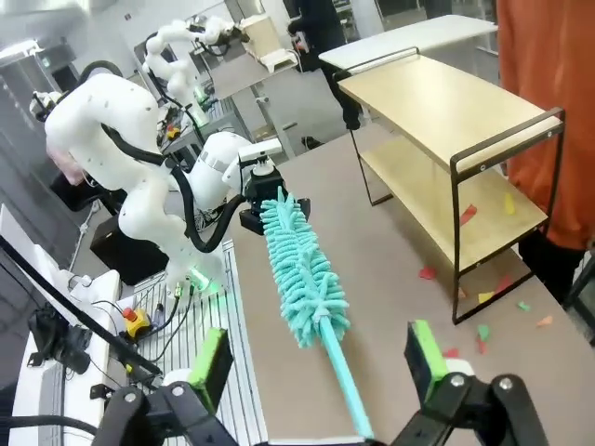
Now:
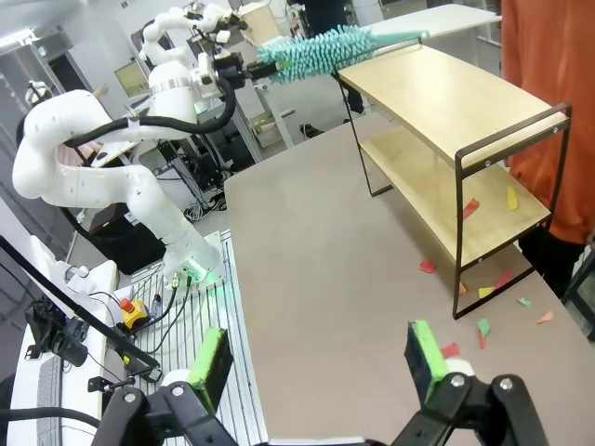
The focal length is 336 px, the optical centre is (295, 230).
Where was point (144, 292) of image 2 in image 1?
[147, 301]
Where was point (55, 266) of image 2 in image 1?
[58, 274]
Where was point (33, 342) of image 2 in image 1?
[35, 350]
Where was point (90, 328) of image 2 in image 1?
[93, 336]
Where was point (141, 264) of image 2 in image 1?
[144, 275]
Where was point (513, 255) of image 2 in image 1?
[512, 262]
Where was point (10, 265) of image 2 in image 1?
[13, 274]
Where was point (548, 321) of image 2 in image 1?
[548, 325]
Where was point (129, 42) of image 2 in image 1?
[132, 54]
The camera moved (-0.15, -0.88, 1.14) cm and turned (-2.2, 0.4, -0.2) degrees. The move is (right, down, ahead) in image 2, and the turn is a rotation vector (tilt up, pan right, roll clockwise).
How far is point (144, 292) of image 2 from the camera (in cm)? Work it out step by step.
Match in image 1: (147, 301)
Lens distortion: too large to triangulate
Estimated depth ≈ 113.3 cm
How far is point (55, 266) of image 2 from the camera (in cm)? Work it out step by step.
Match in image 1: (58, 274)
Lens distortion: too large to triangulate
Estimated depth ≈ 97.3 cm
